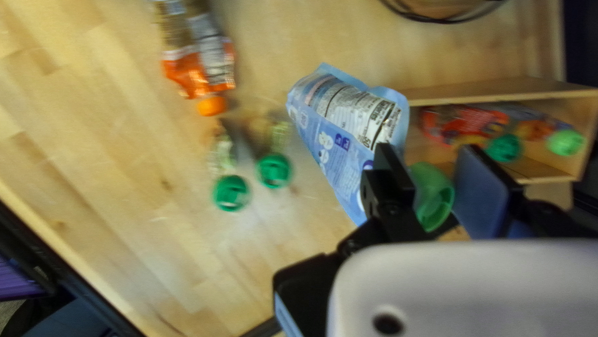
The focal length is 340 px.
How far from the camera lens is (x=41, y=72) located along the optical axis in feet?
1.171

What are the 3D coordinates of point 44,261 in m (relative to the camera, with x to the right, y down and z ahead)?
(-0.328, 0.120, 0.438)

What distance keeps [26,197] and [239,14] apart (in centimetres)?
33.1

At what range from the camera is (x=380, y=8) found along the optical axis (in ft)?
1.404

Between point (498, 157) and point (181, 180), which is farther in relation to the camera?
point (181, 180)

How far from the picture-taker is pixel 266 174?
0.304 m

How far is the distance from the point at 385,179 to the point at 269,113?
12.22 inches

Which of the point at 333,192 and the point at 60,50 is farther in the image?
the point at 333,192

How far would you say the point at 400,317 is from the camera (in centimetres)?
7.3

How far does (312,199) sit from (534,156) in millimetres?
339

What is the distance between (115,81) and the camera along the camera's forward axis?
14.93 inches

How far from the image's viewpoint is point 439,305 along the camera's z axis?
75 mm

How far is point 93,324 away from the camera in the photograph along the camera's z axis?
0.721 m

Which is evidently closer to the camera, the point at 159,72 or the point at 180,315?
the point at 159,72

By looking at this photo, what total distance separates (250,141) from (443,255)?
380mm

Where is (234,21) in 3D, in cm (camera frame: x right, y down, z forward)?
(-7.4, -16.8, 38.9)

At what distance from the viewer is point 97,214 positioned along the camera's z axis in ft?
1.422

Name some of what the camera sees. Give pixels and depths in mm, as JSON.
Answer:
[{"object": "blue pouch", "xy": [344, 132], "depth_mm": 201}]
